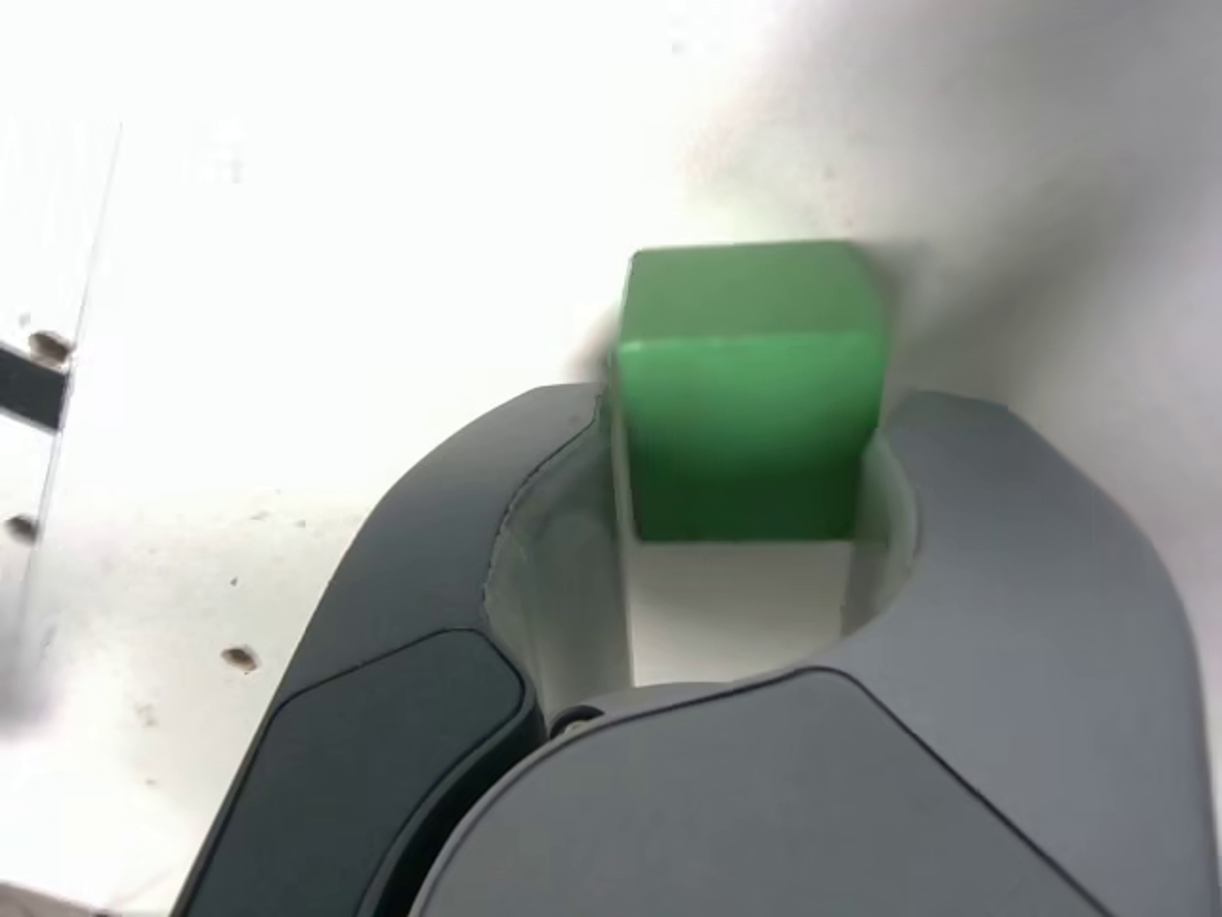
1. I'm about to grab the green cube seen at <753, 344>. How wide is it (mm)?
37 mm
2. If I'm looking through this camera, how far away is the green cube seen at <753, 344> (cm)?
10.2 cm
